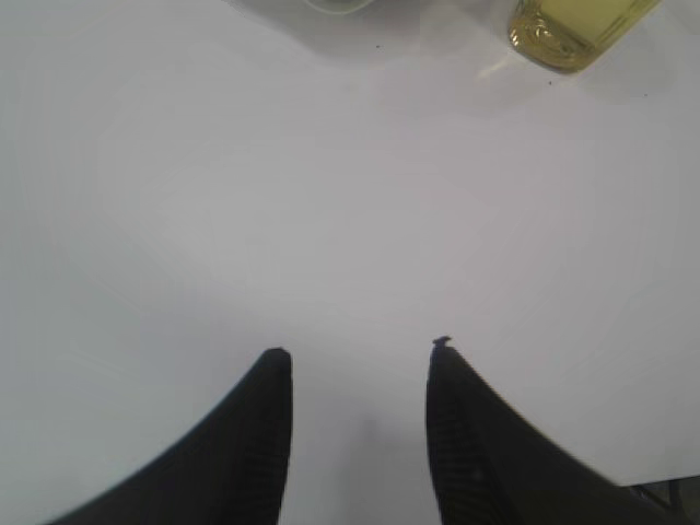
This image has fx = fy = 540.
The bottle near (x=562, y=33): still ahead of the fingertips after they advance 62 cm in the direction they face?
nope

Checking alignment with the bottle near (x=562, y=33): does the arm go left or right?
Right, judging by the image.

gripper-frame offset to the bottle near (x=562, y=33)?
The gripper should go 12.6 cm to the right, 7.4 cm up and 25.7 cm forward.

